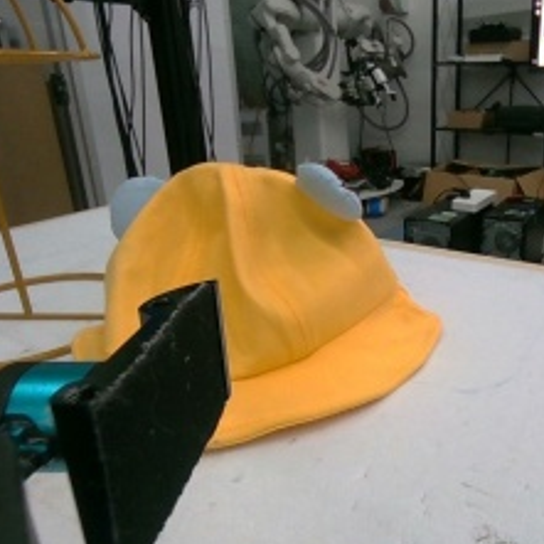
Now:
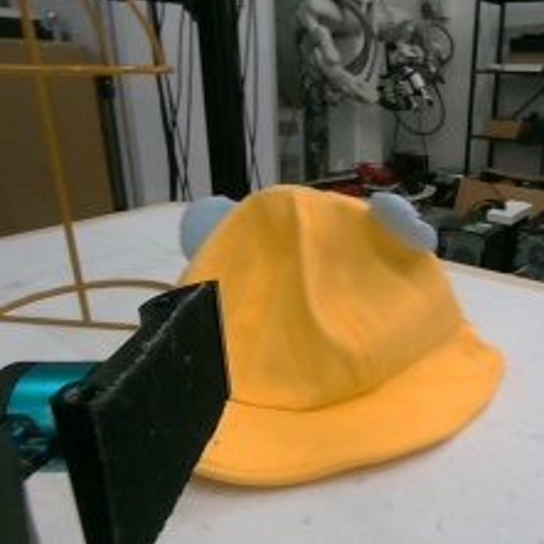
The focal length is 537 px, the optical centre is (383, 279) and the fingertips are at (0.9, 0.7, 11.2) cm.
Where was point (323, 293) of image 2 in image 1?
[252, 265]
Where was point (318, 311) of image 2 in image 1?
[248, 282]
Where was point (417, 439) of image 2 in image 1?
[349, 399]
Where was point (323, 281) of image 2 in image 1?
[252, 253]
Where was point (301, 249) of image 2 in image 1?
[229, 223]
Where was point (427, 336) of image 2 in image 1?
[360, 302]
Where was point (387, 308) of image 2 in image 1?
[318, 277]
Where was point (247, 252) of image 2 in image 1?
[177, 229]
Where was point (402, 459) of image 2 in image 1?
[334, 418]
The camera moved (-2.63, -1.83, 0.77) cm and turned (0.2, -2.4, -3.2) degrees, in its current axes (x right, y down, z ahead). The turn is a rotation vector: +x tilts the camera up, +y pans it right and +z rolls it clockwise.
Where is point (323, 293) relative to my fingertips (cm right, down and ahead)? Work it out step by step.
Match in image 1: (252, 265)
Lens distortion: small
Corrected for the turn = (252, 265) rotated by (-0.2, 2.4, 3.2) degrees = (277, 260)
Parallax in x = 277 − 323 = -46 px
Pixels from centre = 277 − 383 = -106 px
Depth = (focal length × move right − pixels from centre × move ahead) ÷ parallax = (537 × (-2.63) − (-106) × 0.77) ÷ (-46) = (-1412.31 − (-81.62)) ÷ (-46) = -1330.69 ÷ (-46) = 28.9 cm
Right of the camera = (x − centre x) × depth ÷ focal length = (323 − 383) × 28.9 ÷ 537 = -3.2 cm
Down from the camera = (y − centre y) × depth ÷ focal length = (293 − 279) × 28.9 ÷ 537 = 0.8 cm
Offset = (right, down, depth) − fingertips = (-3.2, 0.8, 28.9) − (0.9, 0.7, 11.2) = (-4.1, 0.1, 17.7) cm
Between the fingers? no
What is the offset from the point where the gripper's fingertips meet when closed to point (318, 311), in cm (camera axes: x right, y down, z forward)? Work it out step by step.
Match in image 1: (248, 282)
Lens distortion: small
Corrected for the turn = (248, 282) rotated by (-0.2, 2.4, 3.2) degrees = (272, 277)
Parallax in x = 272 − 318 = -46 px
Pixels from centre = 272 − 383 = -111 px
Depth = (focal length × move right − pixels from centre × move ahead) ÷ parallax = (537 × (-2.63) − (-111) × 0.77) ÷ (-46) = (-1412.31 − (-85.47)) ÷ (-46) = -1326.84 ÷ (-46) = 28.8 cm
Right of the camera = (x − centre x) × depth ÷ focal length = (318 − 383) × 28.8 ÷ 537 = -3.5 cm
Down from the camera = (y − centre y) × depth ÷ focal length = (311 − 279) × 28.8 ÷ 537 = 1.7 cm
Offset = (right, down, depth) − fingertips = (-3.5, 1.7, 28.8) − (0.9, 0.7, 11.2) = (-4.4, 1.0, 17.6) cm
Between the fingers? no
